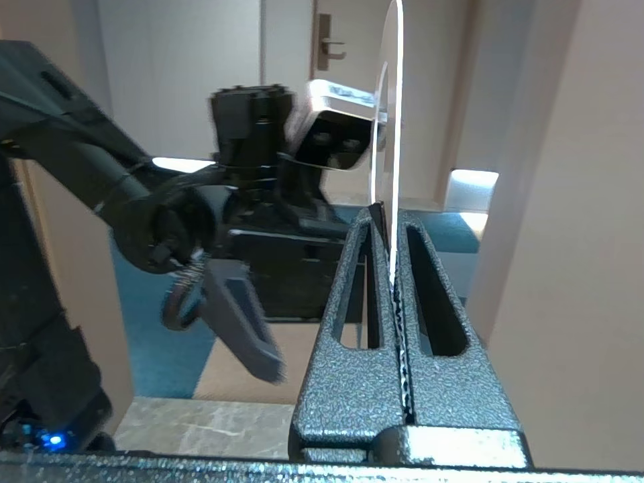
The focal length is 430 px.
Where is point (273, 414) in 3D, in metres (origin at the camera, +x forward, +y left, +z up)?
(1.049, 0.117, -0.419)

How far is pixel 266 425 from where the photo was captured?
1019 mm

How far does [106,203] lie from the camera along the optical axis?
11.07 inches

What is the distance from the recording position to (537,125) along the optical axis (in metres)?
0.70

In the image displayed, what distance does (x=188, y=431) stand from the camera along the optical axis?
1.02 m

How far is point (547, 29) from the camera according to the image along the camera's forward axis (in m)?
0.69

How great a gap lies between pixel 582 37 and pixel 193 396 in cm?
112.2

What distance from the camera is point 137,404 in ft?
3.66

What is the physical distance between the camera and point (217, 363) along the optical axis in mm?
1266

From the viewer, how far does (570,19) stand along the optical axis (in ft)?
2.01

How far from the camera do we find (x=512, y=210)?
792mm

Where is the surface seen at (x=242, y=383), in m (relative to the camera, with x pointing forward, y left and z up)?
(1.180, 0.214, -0.384)

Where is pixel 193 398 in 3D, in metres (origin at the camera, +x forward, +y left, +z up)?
(1.126, 0.330, -0.404)

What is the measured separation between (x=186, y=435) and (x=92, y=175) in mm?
893
